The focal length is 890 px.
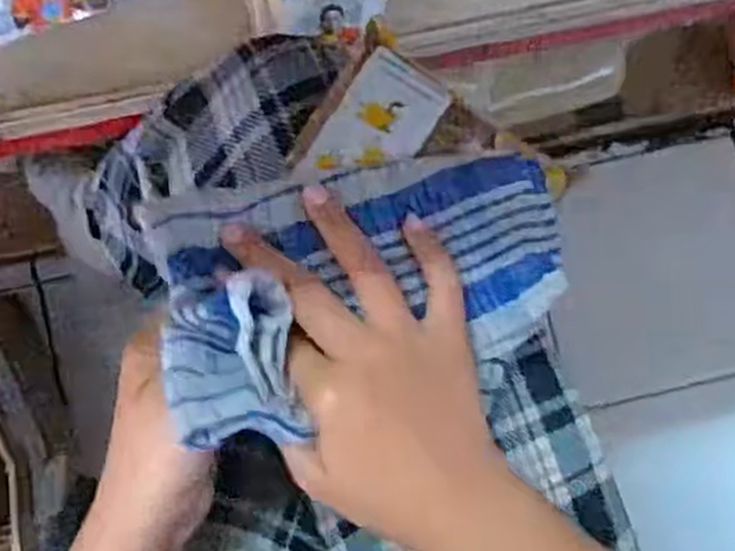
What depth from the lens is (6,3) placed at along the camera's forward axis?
54.5 centimetres

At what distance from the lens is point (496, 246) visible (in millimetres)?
408

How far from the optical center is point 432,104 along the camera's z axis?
43.4 centimetres

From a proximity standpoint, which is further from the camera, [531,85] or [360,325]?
[531,85]

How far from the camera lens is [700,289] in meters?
1.24

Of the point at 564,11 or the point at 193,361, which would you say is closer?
the point at 193,361

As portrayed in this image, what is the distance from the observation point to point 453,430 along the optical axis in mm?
385

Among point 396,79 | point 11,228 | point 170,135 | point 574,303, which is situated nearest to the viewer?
point 396,79

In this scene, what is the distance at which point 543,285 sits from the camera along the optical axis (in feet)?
1.37

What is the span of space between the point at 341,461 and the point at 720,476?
995 millimetres

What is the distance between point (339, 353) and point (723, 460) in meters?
1.00

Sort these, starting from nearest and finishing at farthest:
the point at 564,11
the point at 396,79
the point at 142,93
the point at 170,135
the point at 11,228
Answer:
1. the point at 396,79
2. the point at 170,135
3. the point at 142,93
4. the point at 564,11
5. the point at 11,228

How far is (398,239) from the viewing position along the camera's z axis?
1.328 feet

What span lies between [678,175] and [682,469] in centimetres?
40.5

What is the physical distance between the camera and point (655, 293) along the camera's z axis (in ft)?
4.22

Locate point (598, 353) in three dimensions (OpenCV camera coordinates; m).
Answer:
(0.344, 0.116, 1.343)

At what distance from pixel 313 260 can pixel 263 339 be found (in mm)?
55

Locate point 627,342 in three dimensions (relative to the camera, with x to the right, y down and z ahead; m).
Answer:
(0.381, 0.098, 1.318)

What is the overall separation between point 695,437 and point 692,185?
1.130 ft

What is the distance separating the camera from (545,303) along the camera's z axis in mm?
418

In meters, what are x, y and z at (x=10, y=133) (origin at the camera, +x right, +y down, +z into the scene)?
(-0.235, -0.093, 0.579)

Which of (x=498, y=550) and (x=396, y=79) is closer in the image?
(x=498, y=550)

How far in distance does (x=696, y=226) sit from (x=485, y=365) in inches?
35.81
